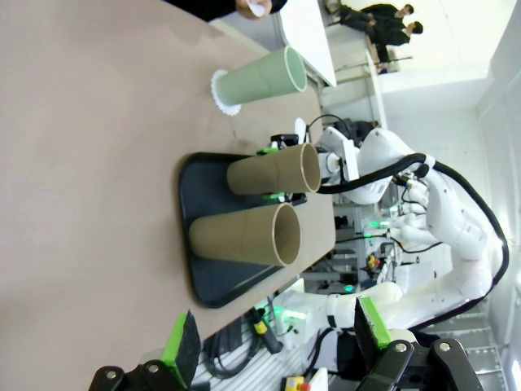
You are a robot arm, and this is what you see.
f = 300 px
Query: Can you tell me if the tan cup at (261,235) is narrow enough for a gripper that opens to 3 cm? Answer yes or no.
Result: no
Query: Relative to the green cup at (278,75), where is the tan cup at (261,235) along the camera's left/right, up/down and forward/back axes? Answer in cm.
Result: 2.8 cm to the left, 25.4 cm down, 10.4 cm back
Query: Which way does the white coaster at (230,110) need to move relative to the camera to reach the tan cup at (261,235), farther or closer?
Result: closer
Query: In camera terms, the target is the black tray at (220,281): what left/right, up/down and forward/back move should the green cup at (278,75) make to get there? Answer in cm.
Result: 10.0 cm to the left, 35.3 cm down, 3.6 cm forward
